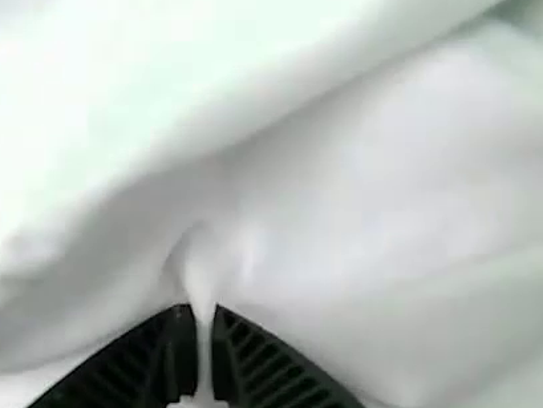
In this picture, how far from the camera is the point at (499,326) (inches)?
5.3 in
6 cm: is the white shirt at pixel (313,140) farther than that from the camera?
Yes
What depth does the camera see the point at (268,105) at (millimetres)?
126 mm
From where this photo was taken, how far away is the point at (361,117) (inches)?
5.2 in
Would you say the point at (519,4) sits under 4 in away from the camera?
No
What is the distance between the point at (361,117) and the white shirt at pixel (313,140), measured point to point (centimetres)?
1.1 cm
